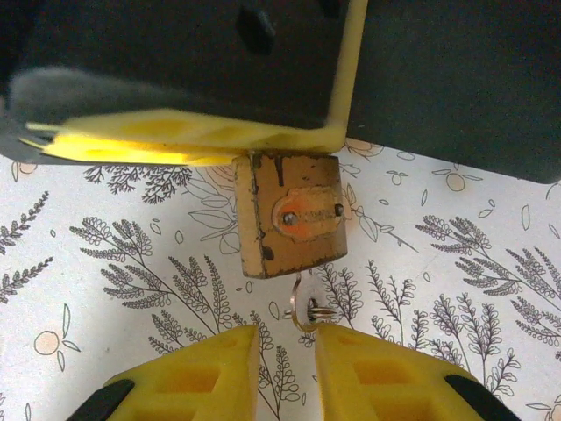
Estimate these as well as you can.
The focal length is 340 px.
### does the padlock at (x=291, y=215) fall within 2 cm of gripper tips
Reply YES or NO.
NO

